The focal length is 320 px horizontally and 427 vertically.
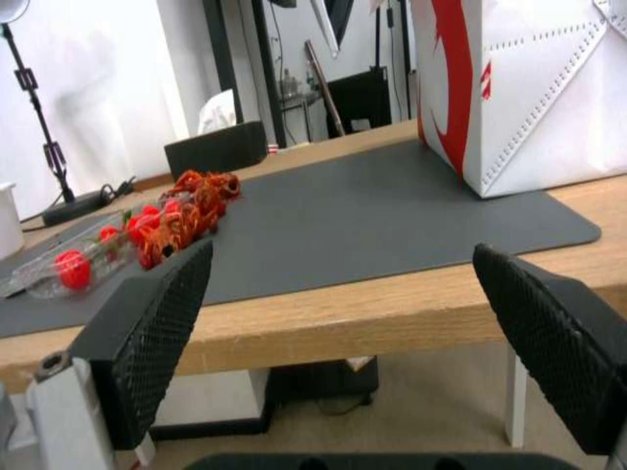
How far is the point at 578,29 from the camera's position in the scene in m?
0.239

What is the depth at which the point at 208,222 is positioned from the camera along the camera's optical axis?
385 millimetres

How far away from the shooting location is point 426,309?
18.1 cm

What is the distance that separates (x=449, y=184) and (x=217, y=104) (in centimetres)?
63.4

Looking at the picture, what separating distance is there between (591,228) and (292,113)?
1.746 m

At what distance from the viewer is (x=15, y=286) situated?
14.15 inches

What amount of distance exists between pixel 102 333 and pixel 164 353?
0.056ft

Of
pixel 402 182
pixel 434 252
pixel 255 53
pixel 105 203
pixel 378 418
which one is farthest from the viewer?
pixel 255 53

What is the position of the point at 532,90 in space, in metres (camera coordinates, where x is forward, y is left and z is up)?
(0.253, -0.176, 0.088)

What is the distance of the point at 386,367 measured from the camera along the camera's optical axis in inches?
46.99

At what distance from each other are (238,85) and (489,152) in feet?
3.163

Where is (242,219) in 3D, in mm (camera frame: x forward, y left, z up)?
(417, 94, 16)

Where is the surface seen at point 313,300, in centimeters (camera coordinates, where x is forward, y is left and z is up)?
(22.0, 0.1, -3.4)

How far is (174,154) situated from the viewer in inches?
30.60

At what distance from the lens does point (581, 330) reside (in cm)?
7.5

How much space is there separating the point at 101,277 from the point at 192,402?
0.932m

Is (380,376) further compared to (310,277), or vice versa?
(380,376)

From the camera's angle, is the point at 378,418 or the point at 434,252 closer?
the point at 434,252

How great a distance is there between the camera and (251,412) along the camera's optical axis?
1109mm

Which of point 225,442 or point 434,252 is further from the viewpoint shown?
point 225,442

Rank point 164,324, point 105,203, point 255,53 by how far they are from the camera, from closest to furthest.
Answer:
point 164,324
point 105,203
point 255,53

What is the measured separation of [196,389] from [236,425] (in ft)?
0.563

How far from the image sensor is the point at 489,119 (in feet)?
0.865
